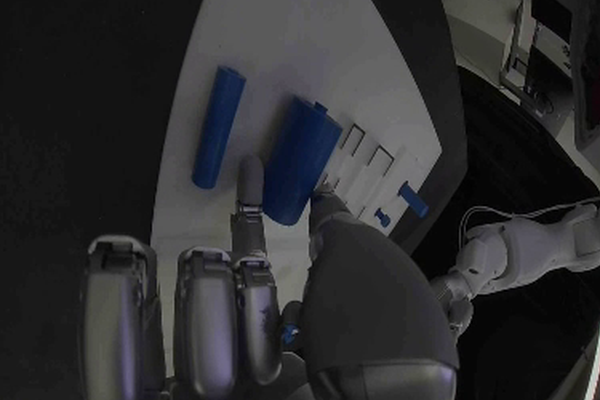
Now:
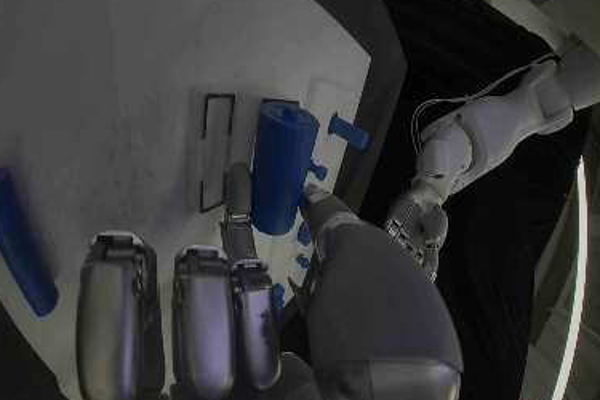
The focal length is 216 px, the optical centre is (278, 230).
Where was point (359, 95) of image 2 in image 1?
[425, 176]
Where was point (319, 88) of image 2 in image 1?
[403, 157]
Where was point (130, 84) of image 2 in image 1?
[316, 83]
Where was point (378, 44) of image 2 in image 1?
[449, 139]
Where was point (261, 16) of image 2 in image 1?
[388, 87]
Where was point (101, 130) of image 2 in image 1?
[291, 98]
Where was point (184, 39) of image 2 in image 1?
[350, 77]
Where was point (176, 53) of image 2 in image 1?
[343, 83]
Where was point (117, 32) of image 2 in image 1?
[323, 48]
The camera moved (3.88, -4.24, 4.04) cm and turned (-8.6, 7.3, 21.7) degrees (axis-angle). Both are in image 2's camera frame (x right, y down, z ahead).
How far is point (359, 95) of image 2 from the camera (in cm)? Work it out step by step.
Match in image 1: (425, 176)
Lens distortion: too large to triangulate
Depth by eye ~ 28.0 cm
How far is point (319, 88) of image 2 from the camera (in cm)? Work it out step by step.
Match in image 1: (403, 157)
Lens distortion: too large to triangulate
Depth by eye ~ 18.7 cm
